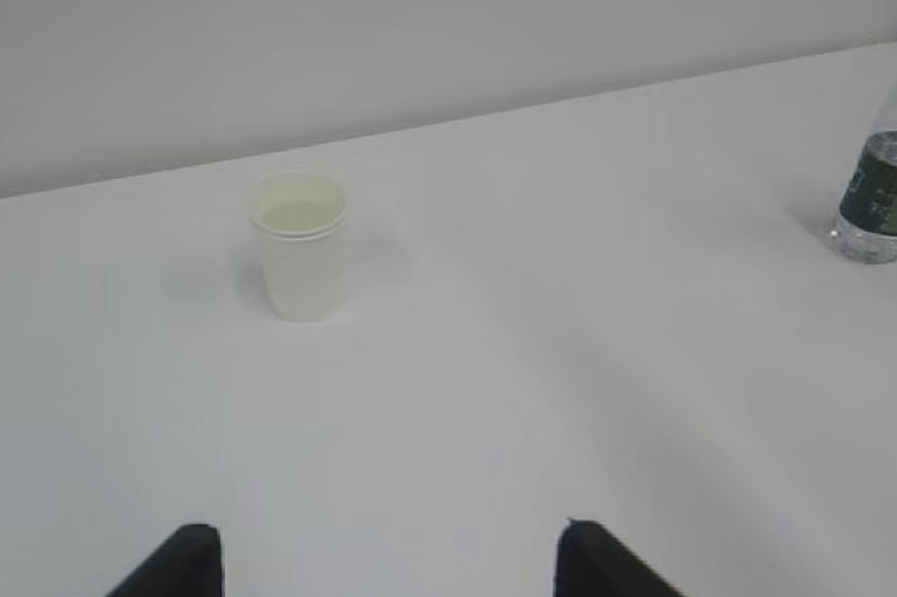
Q: What does the cup at pixel (x=298, y=207) measure lengthwise?
A: I'd guess 0.101 m.
Q: How wide is the cup at pixel (x=298, y=207) where the fingers would close on it?
A: I'd say 0.056 m.
Q: What distance separates the bottle at pixel (x=864, y=235) from the camera?
A: Roughly 0.603 m from the viewpoint.
